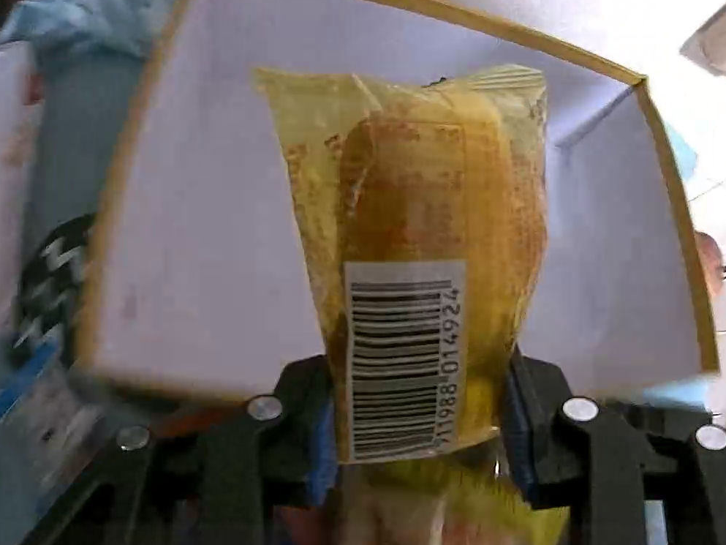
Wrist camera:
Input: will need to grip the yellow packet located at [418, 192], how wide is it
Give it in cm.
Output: approx. 5.1 centimetres
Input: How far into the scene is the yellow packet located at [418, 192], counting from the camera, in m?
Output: approx. 0.084 metres
